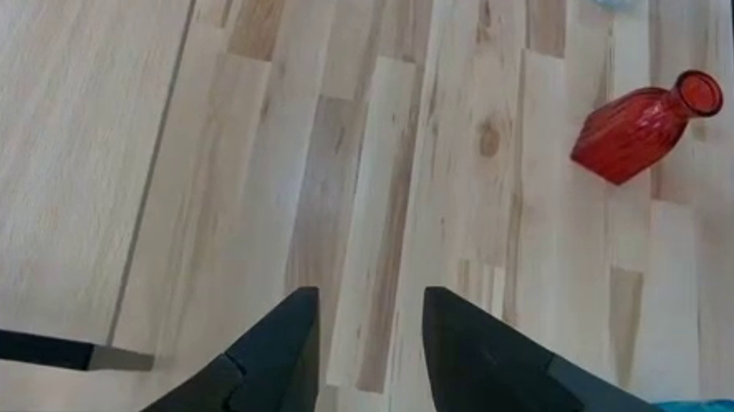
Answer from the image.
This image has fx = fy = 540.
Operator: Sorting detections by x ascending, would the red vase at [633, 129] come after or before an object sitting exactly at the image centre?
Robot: after
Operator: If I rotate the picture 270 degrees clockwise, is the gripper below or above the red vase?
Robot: below
